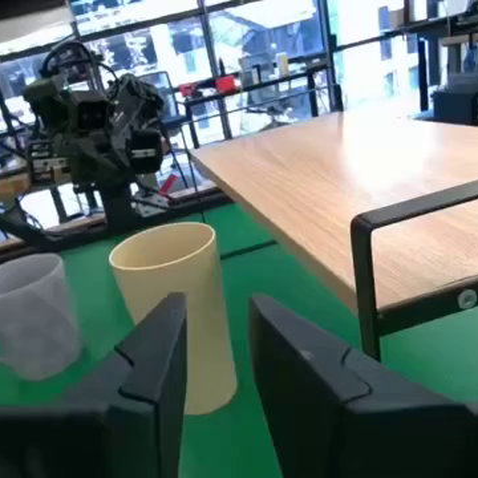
(1) How far off is the cream cup at (207, 332) from the hand's fingertips? (in cm) Number only.
Solution: 19.2
